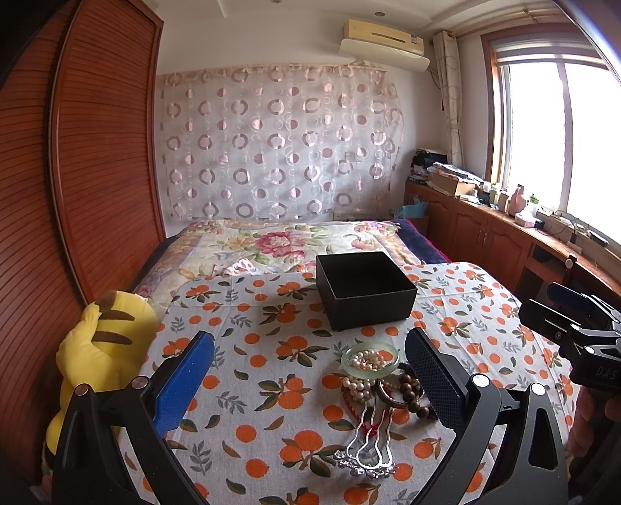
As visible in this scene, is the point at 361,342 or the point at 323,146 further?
the point at 323,146

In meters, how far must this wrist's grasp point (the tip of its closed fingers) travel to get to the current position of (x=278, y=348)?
0.187

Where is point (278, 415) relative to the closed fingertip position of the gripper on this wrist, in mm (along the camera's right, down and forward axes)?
(-33, 122, 81)

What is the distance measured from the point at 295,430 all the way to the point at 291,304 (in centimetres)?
21.0

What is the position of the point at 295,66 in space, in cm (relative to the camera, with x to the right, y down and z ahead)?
(-12.8, -173.9, 156.3)

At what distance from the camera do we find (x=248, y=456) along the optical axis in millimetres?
166

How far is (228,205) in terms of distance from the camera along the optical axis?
2078mm

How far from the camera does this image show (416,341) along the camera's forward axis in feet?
0.316

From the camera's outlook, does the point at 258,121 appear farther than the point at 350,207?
No

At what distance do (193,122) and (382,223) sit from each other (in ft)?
5.964

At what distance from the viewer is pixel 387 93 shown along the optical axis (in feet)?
5.722

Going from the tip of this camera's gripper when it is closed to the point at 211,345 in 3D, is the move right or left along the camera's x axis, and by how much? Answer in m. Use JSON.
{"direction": "left", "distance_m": 0.048}

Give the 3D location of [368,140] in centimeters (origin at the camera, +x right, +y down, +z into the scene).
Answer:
(54.0, -114.5, 195.5)

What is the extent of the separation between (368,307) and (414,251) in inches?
40.83

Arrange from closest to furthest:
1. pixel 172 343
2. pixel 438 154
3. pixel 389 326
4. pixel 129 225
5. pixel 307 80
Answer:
pixel 172 343 < pixel 389 326 < pixel 129 225 < pixel 307 80 < pixel 438 154

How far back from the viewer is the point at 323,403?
0.743 feet

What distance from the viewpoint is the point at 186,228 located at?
134.0 centimetres

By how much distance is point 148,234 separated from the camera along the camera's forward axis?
40.53 inches

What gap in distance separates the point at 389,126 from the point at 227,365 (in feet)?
7.672

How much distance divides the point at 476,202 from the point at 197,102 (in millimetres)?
2445

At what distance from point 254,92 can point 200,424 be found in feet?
7.316

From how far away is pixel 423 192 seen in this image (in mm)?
1935

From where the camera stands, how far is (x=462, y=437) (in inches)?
1.54

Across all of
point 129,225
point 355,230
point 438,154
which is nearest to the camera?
point 129,225

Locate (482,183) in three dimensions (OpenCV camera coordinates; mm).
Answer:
(1425, -674, 1516)

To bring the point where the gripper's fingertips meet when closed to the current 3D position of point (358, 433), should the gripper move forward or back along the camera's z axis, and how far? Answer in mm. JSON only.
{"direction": "forward", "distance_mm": 61}

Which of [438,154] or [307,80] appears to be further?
[438,154]
